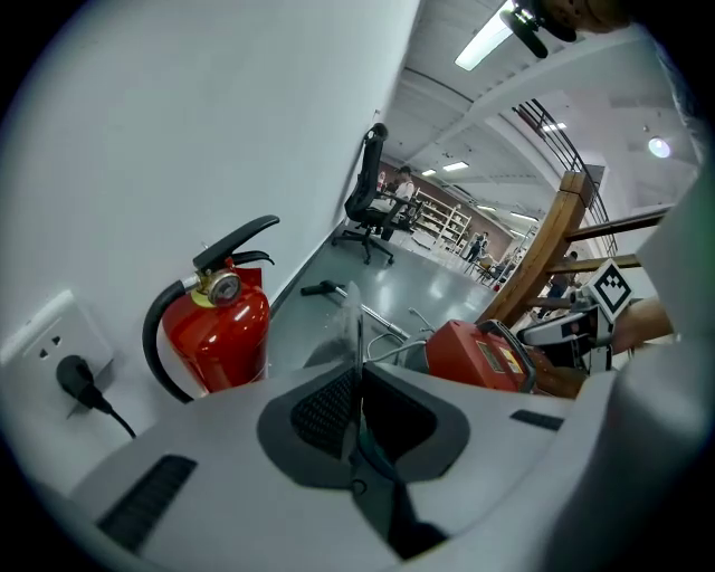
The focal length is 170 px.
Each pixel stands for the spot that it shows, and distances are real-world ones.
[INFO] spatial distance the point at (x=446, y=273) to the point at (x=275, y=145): 268.3 cm
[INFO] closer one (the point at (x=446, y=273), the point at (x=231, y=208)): the point at (x=231, y=208)
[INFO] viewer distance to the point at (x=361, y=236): 164.2 cm
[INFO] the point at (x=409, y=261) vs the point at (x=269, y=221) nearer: the point at (x=269, y=221)
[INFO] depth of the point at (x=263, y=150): 22.8 cm
